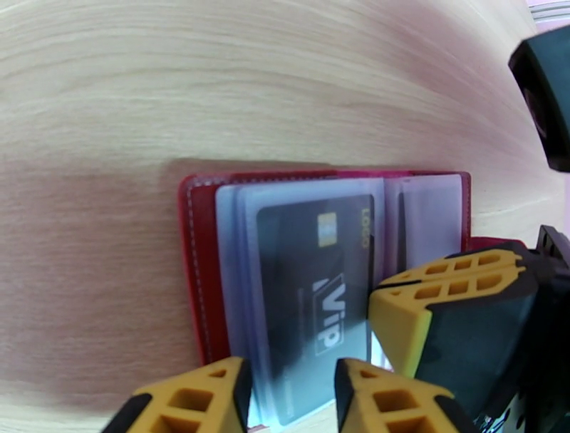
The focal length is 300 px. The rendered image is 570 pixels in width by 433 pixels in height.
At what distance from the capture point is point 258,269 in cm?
9.0

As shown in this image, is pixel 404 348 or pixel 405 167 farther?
pixel 405 167

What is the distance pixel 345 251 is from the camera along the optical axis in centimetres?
10.9

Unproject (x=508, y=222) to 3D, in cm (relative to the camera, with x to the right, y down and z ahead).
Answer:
(18.9, 0.0, 20.4)

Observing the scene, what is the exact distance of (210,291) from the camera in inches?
3.55

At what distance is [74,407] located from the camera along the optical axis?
0.237 ft

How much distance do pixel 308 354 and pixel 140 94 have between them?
0.11 meters

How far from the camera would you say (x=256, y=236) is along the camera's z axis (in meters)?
0.09

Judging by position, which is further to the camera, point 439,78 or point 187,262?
point 439,78

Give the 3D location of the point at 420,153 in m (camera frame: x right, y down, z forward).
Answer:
(0.066, -0.035, 0.137)

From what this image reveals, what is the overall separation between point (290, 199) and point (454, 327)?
0.219ft

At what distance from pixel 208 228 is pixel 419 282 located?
0.273ft

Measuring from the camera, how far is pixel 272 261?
9.2 centimetres

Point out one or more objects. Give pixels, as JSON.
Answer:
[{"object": "clear sleeve", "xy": [238, 214]}]

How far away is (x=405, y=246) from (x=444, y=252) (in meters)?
0.04

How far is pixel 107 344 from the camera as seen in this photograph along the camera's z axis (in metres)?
0.08

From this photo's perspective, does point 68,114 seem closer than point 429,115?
Yes

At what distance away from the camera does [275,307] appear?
3.70 inches
